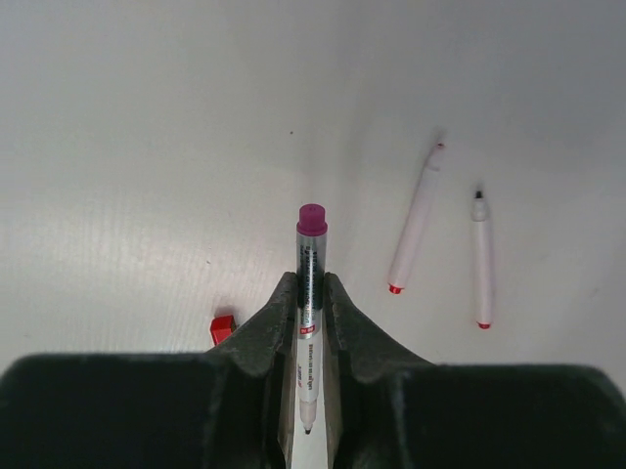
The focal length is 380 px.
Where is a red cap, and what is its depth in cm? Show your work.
Location: (222, 327)
Opposite edges: (210, 333), (236, 324)
Span in pixels = sqrt((236 - 210)**2 + (333 - 324)**2) = 28 px
Physical span ~ 1.5 cm
Depth = focal length * physical span / span in pixels = 380 * 1.5 / 28 = 20.4 cm
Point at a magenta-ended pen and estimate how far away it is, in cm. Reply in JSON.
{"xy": [311, 256], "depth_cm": 13.4}
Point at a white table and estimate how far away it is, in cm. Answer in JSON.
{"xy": [117, 147], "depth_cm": 18.0}
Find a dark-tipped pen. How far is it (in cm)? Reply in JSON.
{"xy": [481, 265], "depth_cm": 21.7}
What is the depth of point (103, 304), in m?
0.210
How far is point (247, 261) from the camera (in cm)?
20.7
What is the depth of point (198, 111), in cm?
17.7
